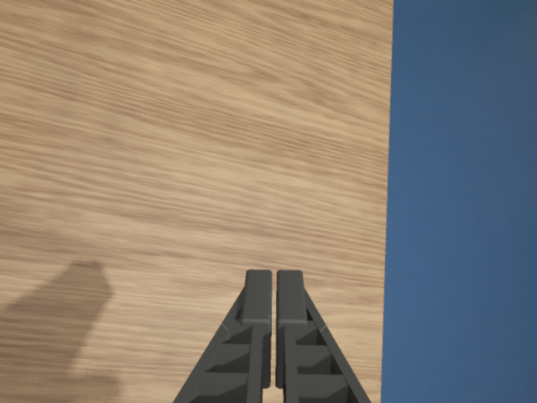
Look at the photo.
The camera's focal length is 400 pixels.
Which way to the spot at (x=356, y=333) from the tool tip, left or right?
Right.
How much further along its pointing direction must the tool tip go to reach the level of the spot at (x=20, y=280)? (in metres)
0.088 metres.
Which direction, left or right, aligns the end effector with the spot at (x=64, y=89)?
Left.
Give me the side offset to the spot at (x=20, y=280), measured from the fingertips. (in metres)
0.133 metres to the left.
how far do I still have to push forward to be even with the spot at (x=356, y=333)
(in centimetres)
12.5 centimetres.
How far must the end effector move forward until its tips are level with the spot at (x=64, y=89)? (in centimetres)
16.0 centimetres.
